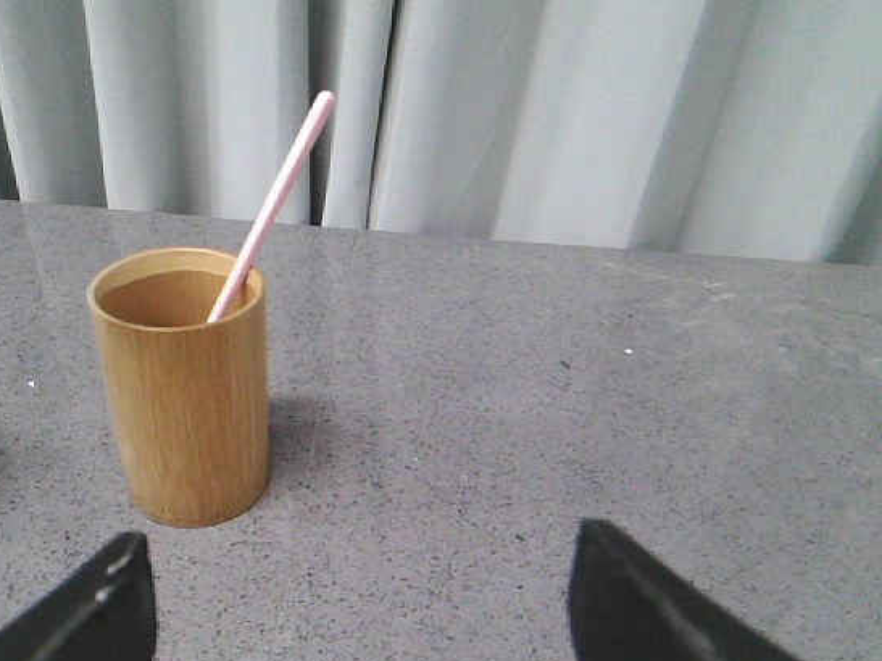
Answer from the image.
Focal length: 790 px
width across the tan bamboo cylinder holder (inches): 3.0
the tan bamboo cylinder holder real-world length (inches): 5.8
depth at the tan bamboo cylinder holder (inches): 14.3
